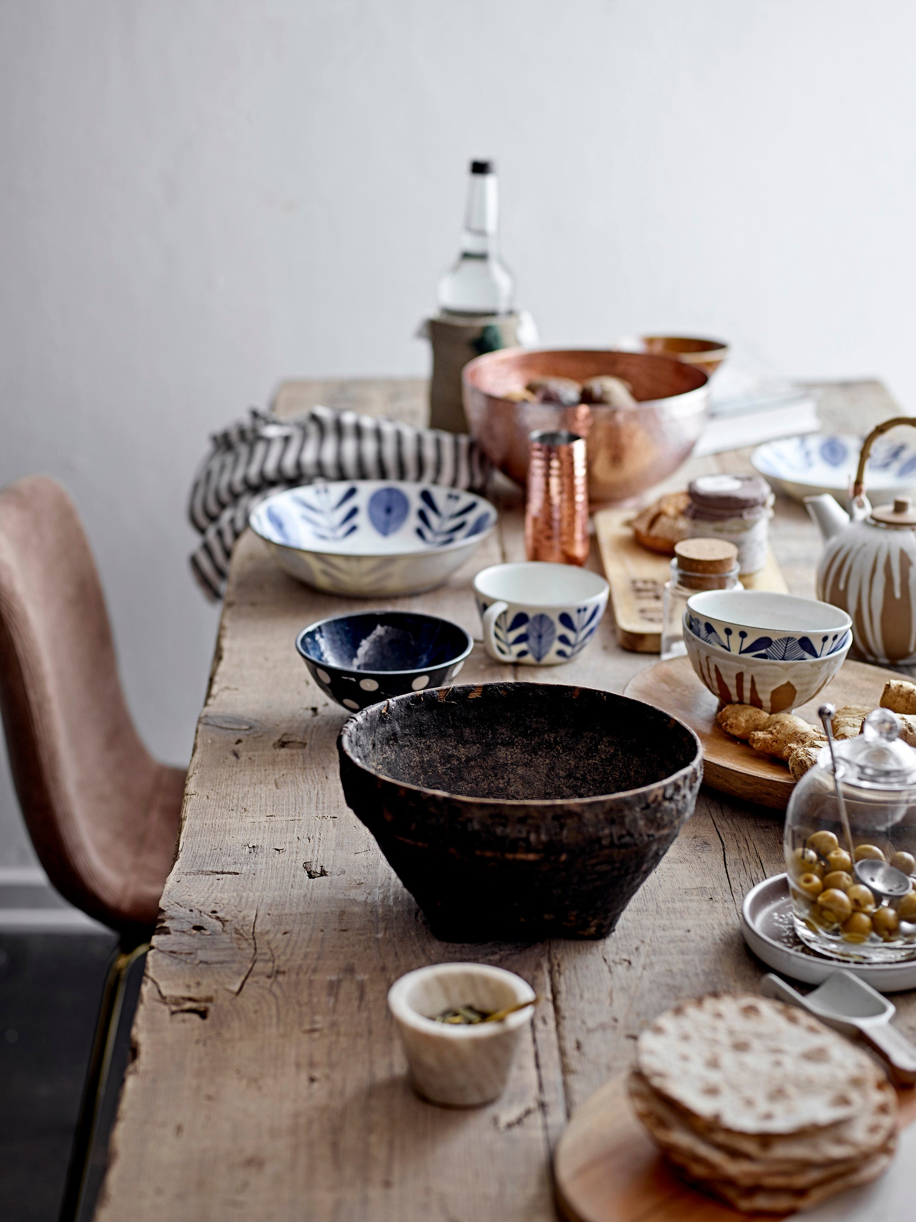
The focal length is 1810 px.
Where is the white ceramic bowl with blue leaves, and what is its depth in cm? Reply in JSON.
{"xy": [373, 533], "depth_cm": 189.3}
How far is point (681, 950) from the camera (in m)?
1.272
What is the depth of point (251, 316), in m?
2.843
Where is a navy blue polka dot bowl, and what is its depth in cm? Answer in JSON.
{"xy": [381, 654], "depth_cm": 156.7}
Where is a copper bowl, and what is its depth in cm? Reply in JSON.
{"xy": [601, 427], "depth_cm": 186.6}
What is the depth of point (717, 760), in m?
1.408
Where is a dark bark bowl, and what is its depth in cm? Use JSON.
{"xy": [520, 803], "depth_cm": 120.1}
